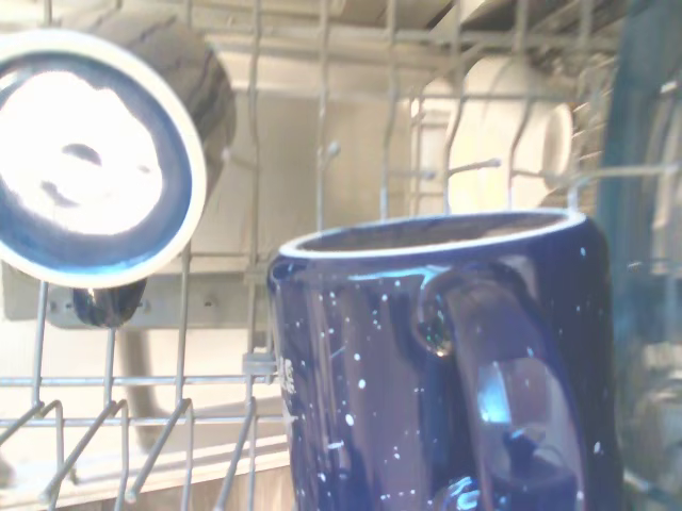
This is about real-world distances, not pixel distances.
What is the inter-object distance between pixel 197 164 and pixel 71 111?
4.4 centimetres

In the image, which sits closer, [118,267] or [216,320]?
[118,267]

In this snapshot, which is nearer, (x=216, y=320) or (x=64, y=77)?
(x=64, y=77)

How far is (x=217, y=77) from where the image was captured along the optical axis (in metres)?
0.283

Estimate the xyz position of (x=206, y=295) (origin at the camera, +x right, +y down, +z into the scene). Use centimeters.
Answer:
(-7.7, 1.9, 34.2)

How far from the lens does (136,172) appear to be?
22.2 centimetres

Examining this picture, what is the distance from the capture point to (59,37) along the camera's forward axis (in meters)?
0.195

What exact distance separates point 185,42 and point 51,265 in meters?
0.112

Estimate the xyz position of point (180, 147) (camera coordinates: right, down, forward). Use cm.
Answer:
(-5.7, -3.8, 21.6)

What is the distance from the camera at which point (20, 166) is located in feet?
0.708

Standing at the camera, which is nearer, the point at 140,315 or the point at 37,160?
the point at 37,160

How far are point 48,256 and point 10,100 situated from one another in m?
0.053

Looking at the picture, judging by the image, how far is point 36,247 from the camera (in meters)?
0.222

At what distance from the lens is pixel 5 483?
21.69 inches

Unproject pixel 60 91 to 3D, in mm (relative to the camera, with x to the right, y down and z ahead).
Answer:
(-94, -54, 208)

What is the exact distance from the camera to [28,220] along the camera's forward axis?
0.724 ft

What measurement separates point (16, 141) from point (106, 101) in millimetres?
33

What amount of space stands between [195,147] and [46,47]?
5.2 cm

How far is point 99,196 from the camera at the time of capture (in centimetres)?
22.4

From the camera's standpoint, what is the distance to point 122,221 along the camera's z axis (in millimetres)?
227

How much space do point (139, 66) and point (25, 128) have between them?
45mm
